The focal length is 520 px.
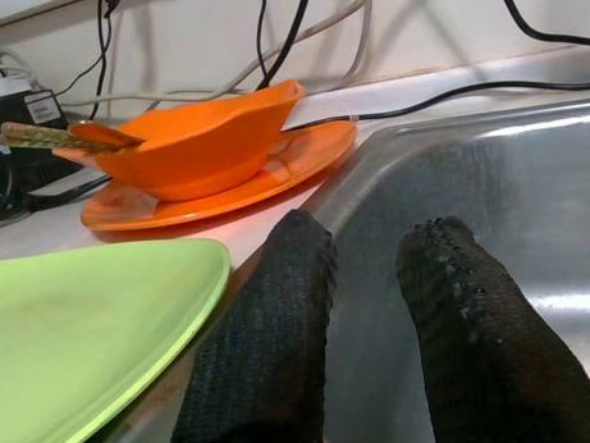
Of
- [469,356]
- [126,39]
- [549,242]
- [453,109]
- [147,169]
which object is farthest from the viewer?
[126,39]

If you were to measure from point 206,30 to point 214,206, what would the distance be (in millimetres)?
323

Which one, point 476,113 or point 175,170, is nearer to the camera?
point 175,170

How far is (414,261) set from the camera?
91 mm

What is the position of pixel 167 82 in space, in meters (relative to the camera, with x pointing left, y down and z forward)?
(0.157, -0.172, 0.635)

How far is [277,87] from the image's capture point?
46.7cm

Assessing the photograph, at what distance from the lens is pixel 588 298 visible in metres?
0.41

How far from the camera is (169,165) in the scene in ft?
1.17

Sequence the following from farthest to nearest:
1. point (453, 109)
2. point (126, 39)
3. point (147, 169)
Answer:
point (126, 39) > point (453, 109) > point (147, 169)

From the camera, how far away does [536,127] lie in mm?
386

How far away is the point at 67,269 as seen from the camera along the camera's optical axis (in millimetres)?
304

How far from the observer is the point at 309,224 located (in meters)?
0.10

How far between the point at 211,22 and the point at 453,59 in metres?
0.27

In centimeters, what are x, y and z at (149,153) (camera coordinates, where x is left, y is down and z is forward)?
(9.5, -4.5, 34.0)

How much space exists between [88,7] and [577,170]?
58.3 cm

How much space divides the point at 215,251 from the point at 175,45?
0.44m

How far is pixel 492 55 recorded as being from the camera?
48.0 cm

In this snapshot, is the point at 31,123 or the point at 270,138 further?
the point at 31,123

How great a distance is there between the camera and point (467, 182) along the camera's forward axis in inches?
15.71

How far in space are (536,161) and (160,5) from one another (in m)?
0.46

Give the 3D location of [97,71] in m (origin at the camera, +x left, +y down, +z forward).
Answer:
(0.250, -0.193, 0.662)

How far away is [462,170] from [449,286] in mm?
346
